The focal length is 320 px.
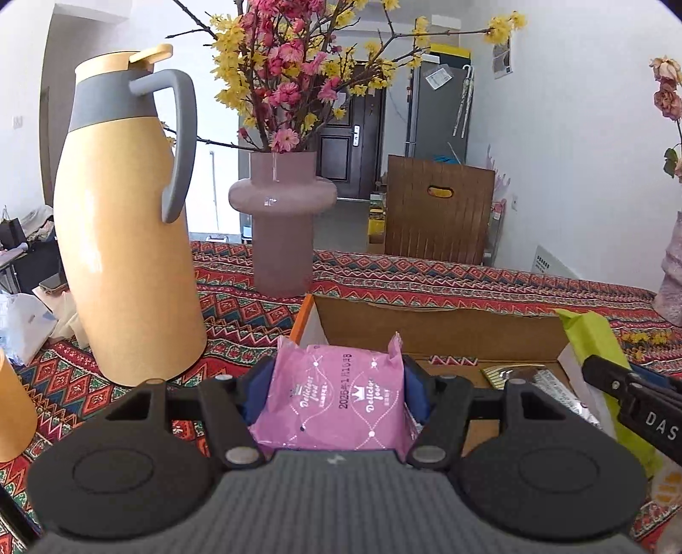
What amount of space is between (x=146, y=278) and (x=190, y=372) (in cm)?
11.4

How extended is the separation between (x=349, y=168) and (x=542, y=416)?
4741 mm

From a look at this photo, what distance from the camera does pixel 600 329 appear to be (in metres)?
0.161

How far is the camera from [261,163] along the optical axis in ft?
1.252

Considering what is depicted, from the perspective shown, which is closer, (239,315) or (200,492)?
(200,492)

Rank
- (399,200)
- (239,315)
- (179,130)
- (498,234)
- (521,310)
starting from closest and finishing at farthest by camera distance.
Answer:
(179,130)
(239,315)
(521,310)
(399,200)
(498,234)

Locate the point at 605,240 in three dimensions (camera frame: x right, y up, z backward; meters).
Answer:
(0.989, 0.160, -0.855)

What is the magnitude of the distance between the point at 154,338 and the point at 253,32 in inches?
12.04

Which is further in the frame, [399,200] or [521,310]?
[399,200]

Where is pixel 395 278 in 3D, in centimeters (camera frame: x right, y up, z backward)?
(9.9, 0.9, -53.0)

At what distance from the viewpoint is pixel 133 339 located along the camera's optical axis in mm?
246

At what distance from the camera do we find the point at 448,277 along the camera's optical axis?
547 mm

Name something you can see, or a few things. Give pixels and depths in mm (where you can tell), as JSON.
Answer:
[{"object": "tall yellow jug", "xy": [124, 238], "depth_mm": 213}, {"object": "pink snack packet", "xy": [337, 405], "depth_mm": 118}, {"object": "patterned tablecloth", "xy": [469, 276], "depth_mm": 557}, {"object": "yellow cup", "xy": [13, 409]}, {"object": "open cardboard box", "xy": [431, 328], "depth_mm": 319}]

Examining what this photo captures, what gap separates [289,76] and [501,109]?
219.0cm

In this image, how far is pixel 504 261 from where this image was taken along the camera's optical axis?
181.4 cm

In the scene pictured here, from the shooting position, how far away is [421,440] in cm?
6.6

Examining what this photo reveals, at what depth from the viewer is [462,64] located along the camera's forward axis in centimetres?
231.3

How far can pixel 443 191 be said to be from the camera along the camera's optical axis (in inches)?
41.97
